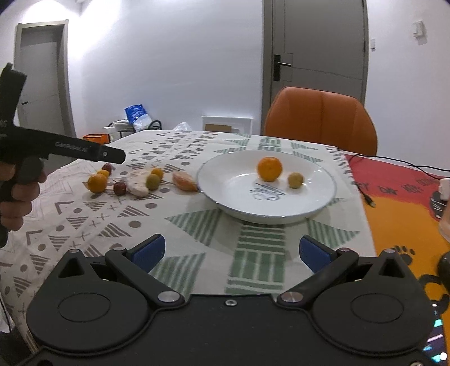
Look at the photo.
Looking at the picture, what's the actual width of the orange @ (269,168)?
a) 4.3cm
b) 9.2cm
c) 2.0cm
a
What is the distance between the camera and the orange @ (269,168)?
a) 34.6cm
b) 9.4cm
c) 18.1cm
a
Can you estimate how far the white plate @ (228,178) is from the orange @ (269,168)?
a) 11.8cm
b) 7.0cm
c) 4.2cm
b
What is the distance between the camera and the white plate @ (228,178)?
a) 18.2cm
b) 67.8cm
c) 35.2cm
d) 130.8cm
c
